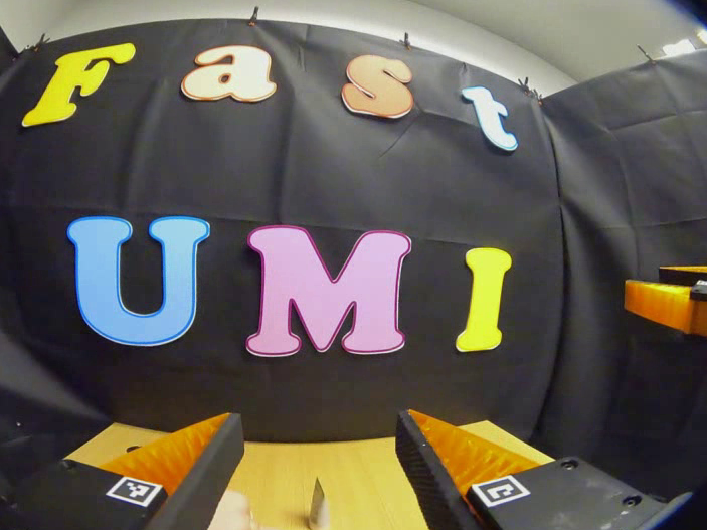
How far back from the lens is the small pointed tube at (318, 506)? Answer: Close to 36.2 cm.
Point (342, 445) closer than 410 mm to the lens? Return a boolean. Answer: false
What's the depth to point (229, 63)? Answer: About 65.6 cm from the camera.
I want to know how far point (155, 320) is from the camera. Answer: 59.7 cm or so.
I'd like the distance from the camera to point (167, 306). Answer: 60.3 cm from the camera.
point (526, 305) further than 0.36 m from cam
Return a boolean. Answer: true
